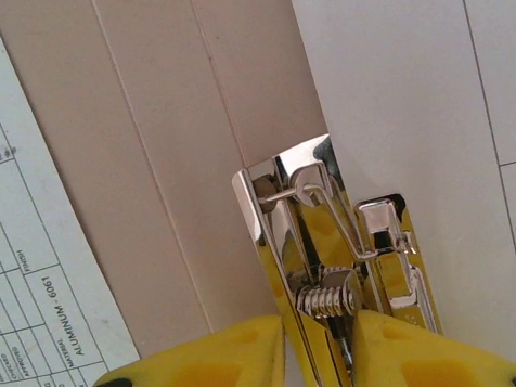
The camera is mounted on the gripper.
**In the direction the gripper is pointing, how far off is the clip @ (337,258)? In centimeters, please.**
roughly 0.5cm

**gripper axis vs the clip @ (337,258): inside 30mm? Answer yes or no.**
yes

